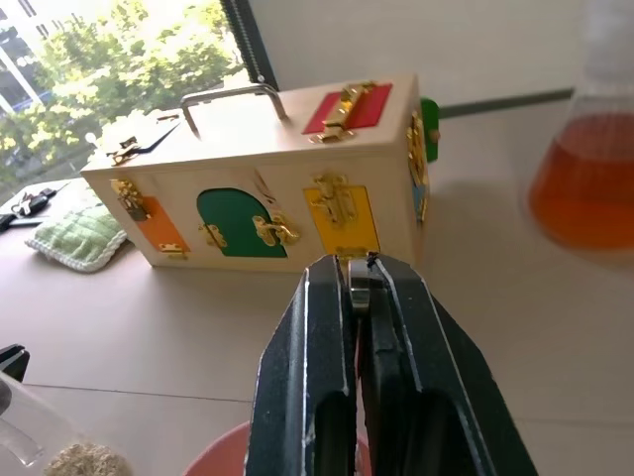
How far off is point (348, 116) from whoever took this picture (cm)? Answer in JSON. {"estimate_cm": 27.6}
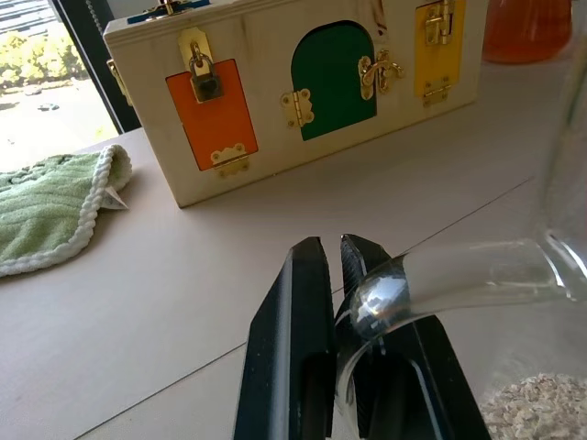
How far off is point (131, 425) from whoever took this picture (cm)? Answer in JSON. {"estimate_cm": 15.5}
